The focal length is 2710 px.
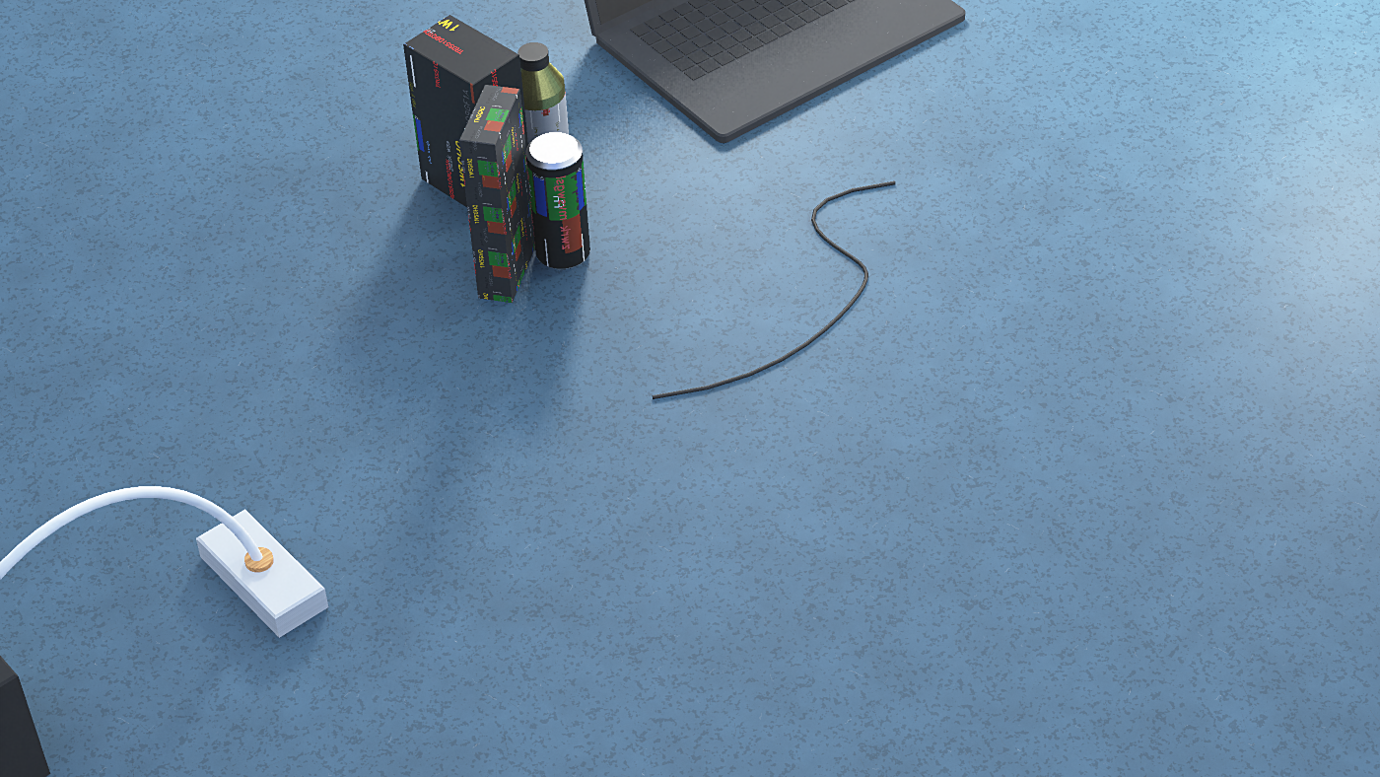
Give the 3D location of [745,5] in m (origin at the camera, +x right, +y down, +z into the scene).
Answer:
(0.059, -0.407, 2.878)

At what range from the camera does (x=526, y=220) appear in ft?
8.49

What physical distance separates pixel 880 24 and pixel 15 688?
1205 mm

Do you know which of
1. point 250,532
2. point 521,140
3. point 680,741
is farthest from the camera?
point 521,140

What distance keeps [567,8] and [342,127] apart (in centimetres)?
29.6

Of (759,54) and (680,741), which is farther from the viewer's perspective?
(759,54)

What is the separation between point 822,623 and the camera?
228.5 centimetres

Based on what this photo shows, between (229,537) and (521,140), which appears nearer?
(229,537)

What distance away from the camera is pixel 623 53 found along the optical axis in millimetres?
2828

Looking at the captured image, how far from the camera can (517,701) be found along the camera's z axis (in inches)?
88.06

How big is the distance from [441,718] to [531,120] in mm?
700

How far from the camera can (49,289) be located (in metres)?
2.62

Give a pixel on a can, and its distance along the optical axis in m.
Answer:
[558,200], 2.544 m

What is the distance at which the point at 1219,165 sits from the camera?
105.82 inches

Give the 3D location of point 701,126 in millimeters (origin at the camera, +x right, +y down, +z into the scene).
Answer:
(12, -266, 2750)

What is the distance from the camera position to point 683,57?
9.251 feet

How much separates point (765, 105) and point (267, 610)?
0.80 meters

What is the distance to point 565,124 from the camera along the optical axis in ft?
8.86
